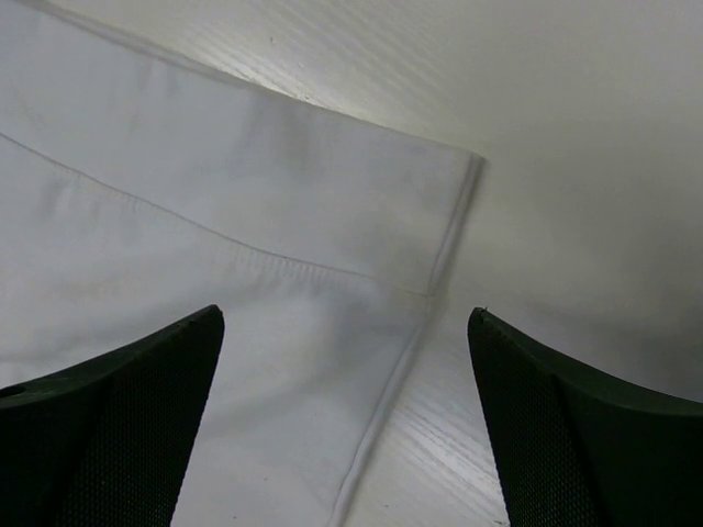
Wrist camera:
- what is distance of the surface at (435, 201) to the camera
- About 0.19 metres.
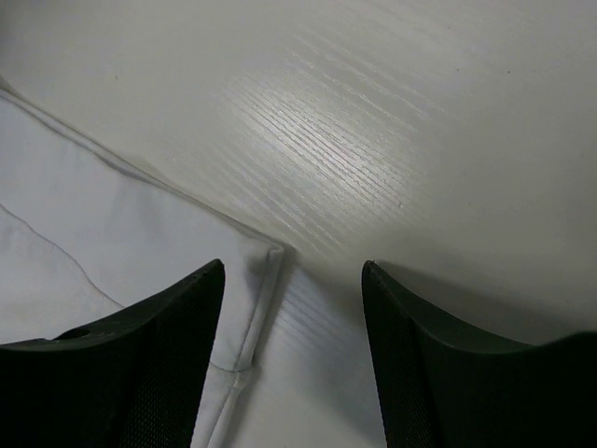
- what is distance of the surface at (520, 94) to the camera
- About 0.12 metres.
